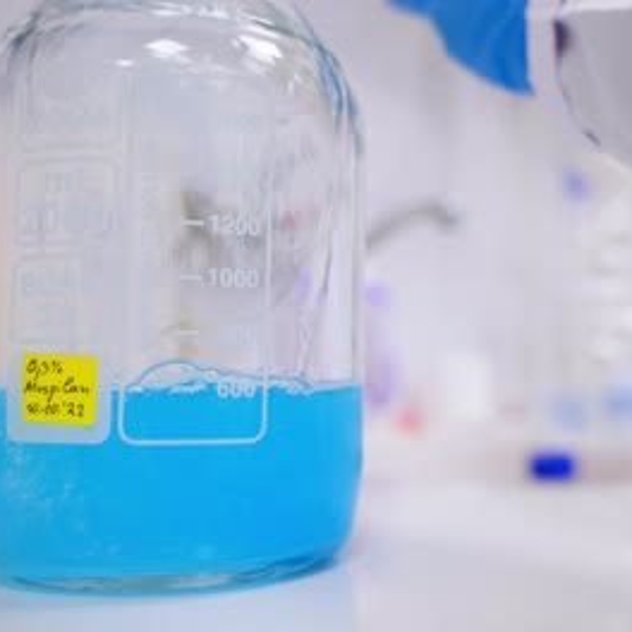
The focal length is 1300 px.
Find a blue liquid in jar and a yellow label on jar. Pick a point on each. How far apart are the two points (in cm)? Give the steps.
Blue liquid in jar: at (163, 491), depth ≈ 41.8 cm
Yellow label on jar: at (58, 389), depth ≈ 42.3 cm
Gap in the image plane ≈ 4.8 cm
Depth gap = 42.3 − 41.8 = 0.5 cm
Total distance = √(gap in the image plane² + depth gap²) = √(4.8² + 0.5²) = 4.8 cm
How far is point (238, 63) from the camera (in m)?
0.46
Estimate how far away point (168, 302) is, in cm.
43.5
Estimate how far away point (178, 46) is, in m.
0.45
